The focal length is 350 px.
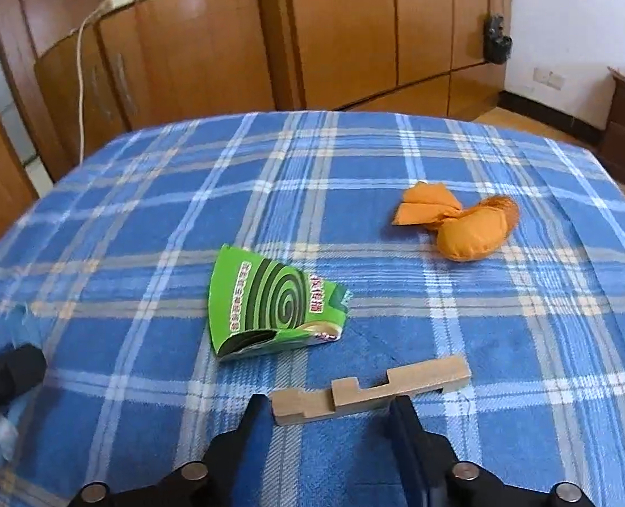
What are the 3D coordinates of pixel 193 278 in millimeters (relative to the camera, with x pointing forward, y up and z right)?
(185, -12, -65)

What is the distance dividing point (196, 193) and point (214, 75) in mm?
576

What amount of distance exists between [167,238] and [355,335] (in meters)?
0.139

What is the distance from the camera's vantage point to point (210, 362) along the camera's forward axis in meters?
0.144

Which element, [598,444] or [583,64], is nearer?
[598,444]

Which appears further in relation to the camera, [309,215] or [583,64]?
[583,64]

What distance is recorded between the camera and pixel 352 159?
26.0cm

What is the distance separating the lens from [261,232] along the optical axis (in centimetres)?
20.4

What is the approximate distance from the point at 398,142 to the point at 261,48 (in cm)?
61.6

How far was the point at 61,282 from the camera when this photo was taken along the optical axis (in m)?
0.203

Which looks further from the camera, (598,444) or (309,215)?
(309,215)

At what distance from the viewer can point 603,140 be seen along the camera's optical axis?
1.170 metres

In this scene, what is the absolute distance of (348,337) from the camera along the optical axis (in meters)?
0.146

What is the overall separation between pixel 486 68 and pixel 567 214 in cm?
168.0

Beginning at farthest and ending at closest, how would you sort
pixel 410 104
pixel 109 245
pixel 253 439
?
1. pixel 410 104
2. pixel 109 245
3. pixel 253 439

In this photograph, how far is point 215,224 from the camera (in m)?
0.218

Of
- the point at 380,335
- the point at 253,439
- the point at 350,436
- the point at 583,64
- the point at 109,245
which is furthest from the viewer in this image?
the point at 583,64

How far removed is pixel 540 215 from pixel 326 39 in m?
0.749

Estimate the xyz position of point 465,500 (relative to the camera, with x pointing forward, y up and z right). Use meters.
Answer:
(0.059, -0.054, 0.034)

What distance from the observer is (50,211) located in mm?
280

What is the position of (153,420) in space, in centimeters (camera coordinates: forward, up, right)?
(12.5, -6.7, -6.9)

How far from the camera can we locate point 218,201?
237 mm

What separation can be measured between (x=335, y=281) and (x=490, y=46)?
1719mm
